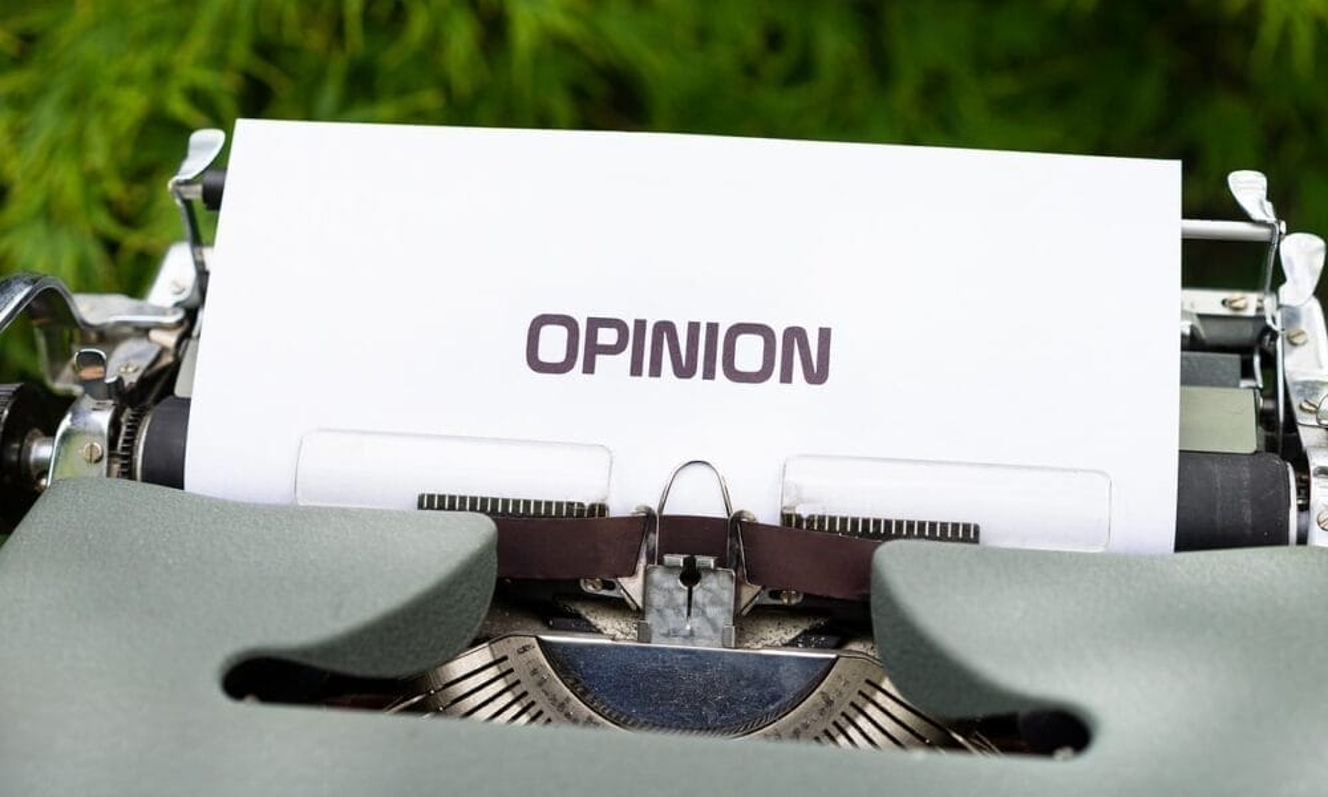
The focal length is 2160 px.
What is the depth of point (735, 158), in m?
0.474
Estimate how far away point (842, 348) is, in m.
0.462
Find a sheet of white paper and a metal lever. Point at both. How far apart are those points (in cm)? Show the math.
Sheet of white paper: at (704, 247), depth ≈ 46.9 cm
Metal lever: at (193, 191), depth ≈ 50.2 cm
Offset in the image plane ≈ 11.9 cm
Depth offset = 50.2 − 46.9 = 3.3 cm
Straight-line distance = √(offset in the image plane² + depth offset²) = √(11.9² + 3.3²) = 12.3 cm
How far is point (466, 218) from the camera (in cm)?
47.3
